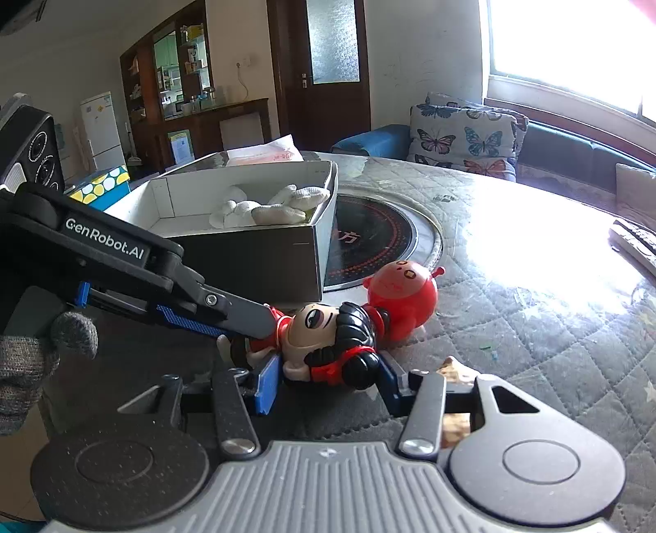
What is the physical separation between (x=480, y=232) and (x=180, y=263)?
0.336 m

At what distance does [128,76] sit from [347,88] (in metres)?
3.652

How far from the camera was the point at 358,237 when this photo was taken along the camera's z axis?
0.349 meters

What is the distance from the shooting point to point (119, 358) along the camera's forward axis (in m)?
0.212

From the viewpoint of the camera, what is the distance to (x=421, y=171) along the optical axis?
0.529m

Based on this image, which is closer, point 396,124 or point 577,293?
point 577,293

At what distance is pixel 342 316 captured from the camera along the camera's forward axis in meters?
0.145

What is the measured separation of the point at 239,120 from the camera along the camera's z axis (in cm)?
254.4

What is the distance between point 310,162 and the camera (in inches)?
14.27

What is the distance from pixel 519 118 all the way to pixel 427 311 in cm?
167.4

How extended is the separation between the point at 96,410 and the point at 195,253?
0.153m

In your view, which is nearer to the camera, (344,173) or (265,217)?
(265,217)

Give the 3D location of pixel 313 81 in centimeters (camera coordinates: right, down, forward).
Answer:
(-11.5, -176.5, 226.8)

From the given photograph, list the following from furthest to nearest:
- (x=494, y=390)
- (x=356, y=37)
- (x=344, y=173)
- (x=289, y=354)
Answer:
(x=356, y=37) → (x=344, y=173) → (x=289, y=354) → (x=494, y=390)

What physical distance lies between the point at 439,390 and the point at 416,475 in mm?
40

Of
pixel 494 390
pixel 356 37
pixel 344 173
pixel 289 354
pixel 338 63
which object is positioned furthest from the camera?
pixel 338 63

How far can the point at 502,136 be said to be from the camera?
125.3cm

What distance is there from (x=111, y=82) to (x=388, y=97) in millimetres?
4235

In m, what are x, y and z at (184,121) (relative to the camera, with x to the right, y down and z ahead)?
(-1.121, -1.282, 1.993)

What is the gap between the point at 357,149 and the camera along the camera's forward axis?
1303 millimetres

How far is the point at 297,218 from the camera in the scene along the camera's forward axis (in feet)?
0.692

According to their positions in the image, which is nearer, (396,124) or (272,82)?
(396,124)

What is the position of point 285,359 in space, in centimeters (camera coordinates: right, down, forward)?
(-2.0, 3.7, 14.5)
